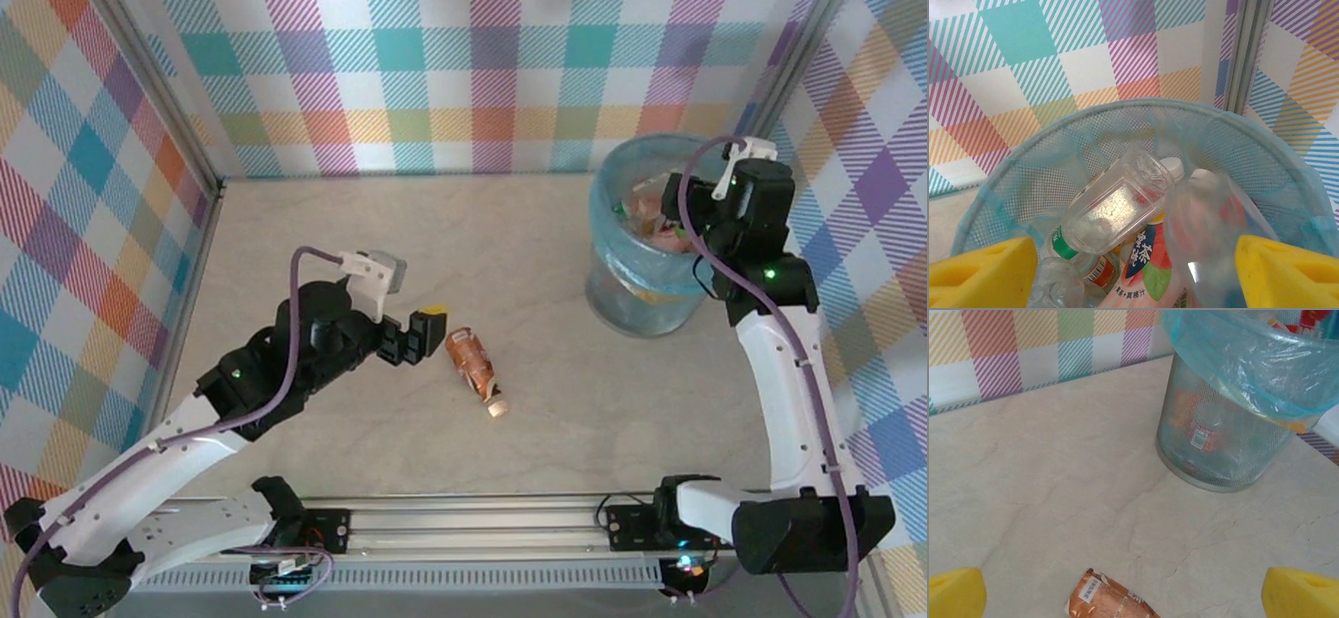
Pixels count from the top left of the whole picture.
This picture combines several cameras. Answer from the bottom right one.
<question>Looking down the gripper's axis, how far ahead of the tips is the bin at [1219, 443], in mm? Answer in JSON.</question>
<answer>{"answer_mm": 366}</answer>
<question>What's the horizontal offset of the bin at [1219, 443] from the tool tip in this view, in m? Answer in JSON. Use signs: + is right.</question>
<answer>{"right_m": 0.150}</answer>
